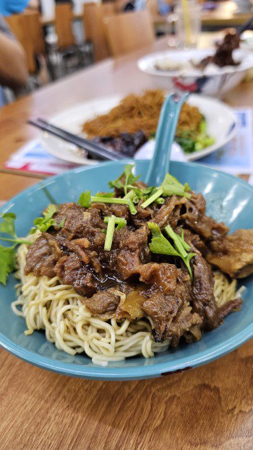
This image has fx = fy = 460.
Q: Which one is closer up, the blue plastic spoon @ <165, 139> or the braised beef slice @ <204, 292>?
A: braised beef slice
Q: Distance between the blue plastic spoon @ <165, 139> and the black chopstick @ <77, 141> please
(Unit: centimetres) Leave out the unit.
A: 11.4
